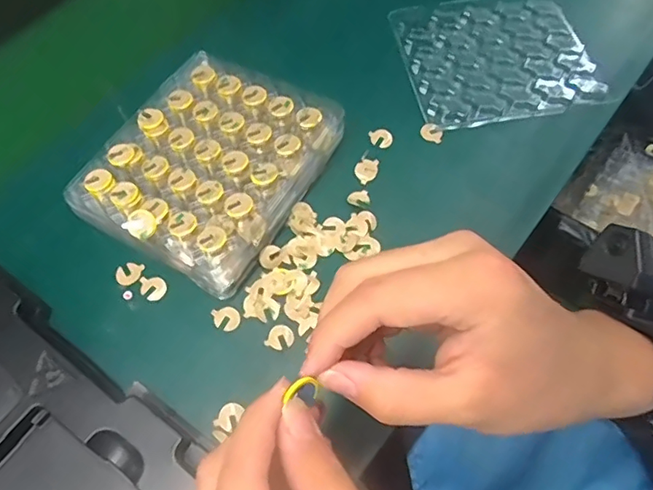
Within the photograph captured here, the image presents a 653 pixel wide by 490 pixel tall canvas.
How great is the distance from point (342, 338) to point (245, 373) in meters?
0.157

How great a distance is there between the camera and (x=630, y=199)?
66.2 centimetres

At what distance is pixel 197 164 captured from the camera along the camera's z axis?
0.400 m

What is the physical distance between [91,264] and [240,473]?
248mm

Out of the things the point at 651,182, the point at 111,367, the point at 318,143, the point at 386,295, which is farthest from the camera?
the point at 651,182

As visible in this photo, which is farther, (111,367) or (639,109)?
(639,109)

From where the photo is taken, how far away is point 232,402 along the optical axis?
1.146 ft

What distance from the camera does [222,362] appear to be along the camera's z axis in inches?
14.39

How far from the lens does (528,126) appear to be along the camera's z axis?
0.467 meters

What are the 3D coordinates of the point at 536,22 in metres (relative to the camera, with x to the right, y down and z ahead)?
(0.199, -0.212, 0.515)

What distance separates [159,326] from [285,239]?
115 millimetres

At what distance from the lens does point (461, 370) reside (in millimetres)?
227

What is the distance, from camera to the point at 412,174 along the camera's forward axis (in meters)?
0.452

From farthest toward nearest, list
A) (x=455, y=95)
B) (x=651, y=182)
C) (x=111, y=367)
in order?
(x=651, y=182)
(x=455, y=95)
(x=111, y=367)

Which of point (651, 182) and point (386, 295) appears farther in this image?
point (651, 182)

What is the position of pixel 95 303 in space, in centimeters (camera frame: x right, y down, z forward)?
(-16.7, 4.2, 38.0)

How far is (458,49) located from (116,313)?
372 millimetres

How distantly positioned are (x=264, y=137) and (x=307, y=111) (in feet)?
0.129

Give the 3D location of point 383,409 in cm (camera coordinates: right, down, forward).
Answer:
(2.4, 7.0, 22.7)

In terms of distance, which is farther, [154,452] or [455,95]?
[455,95]

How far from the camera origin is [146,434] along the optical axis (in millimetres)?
322

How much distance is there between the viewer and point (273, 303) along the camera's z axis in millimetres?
379

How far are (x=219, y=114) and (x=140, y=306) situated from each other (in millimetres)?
160
